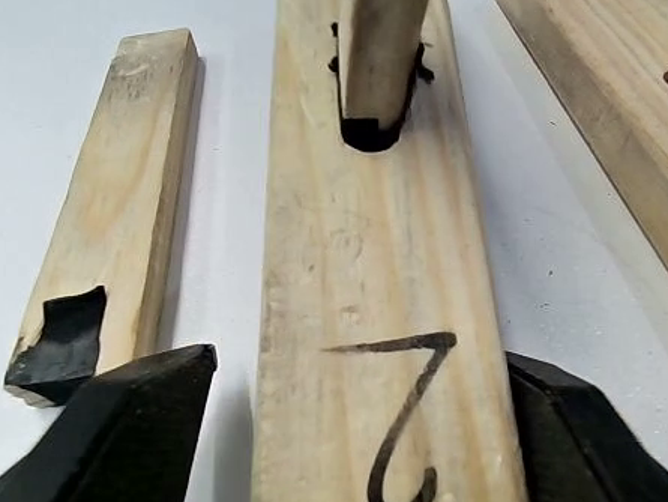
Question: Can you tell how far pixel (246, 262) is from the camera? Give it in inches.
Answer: 5.0

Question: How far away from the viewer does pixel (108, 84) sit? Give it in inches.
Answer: 6.3

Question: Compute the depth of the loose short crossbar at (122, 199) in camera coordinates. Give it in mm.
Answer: 126

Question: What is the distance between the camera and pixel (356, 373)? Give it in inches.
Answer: 2.9

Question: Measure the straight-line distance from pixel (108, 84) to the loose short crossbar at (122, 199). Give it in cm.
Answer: 5.4

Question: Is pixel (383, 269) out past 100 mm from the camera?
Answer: no

